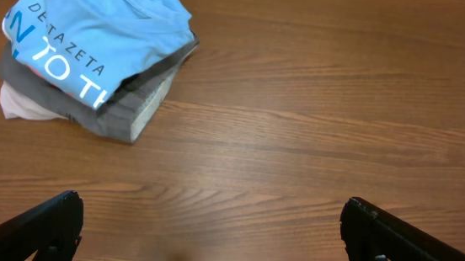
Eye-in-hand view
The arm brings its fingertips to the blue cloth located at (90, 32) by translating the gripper 6.5 in to the left, 0.2 in up and 11.8 in forward.
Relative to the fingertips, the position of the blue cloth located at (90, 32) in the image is higher.
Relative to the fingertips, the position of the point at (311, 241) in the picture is lower.
